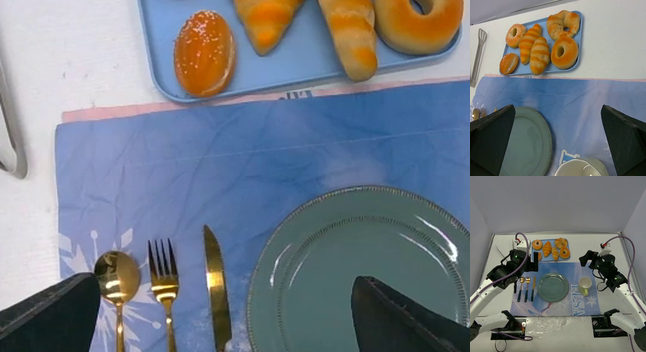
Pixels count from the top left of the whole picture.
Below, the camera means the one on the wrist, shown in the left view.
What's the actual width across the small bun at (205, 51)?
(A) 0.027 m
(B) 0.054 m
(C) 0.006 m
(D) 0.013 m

B

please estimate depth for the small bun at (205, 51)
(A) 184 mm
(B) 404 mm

B

